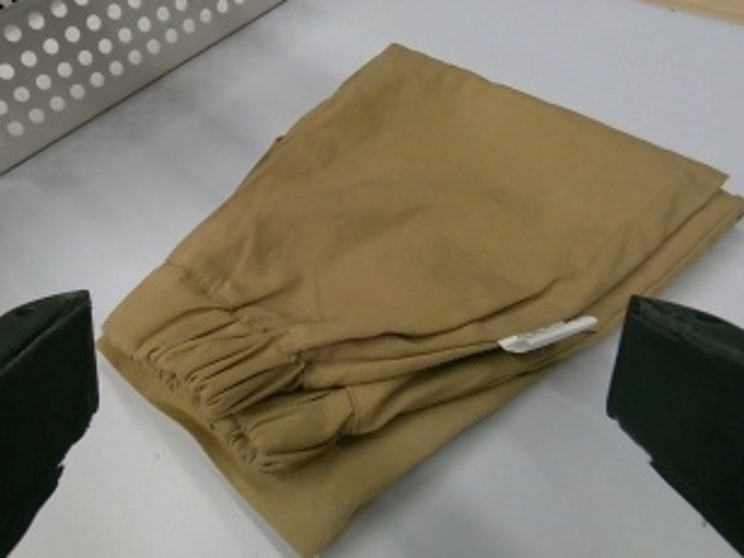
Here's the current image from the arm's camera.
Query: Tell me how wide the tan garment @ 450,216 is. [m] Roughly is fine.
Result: My estimate is 0.21 meters.
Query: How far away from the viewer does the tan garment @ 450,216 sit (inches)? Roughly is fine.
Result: Somewhere near 9 inches.
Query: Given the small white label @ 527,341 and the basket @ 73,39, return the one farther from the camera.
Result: Looks like the basket.
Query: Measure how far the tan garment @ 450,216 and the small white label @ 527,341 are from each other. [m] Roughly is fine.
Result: roughly 0.07 meters
